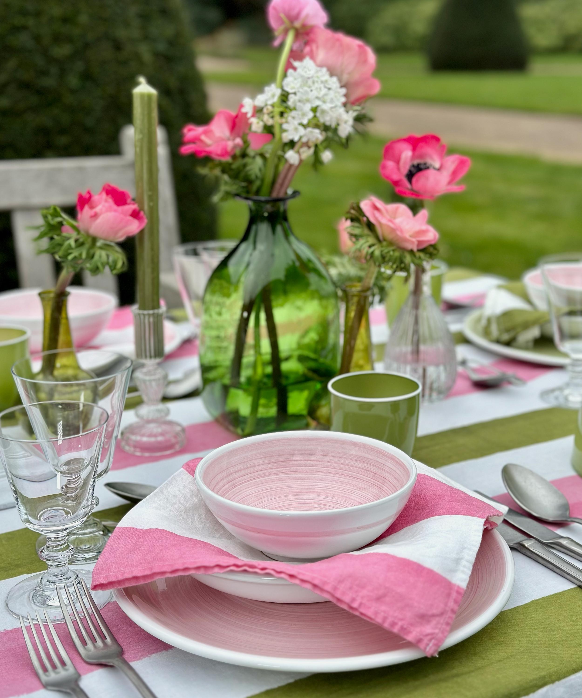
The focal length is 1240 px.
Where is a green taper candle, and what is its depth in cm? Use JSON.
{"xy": [147, 194], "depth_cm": 112.6}
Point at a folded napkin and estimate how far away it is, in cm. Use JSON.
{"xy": [353, 581], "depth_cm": 81.5}
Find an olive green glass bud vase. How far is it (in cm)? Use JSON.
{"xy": [269, 330], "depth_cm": 112.8}
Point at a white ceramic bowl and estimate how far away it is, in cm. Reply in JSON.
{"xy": [306, 490], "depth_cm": 94.7}
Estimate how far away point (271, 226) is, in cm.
113.9
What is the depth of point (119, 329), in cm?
151.1
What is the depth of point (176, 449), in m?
1.15
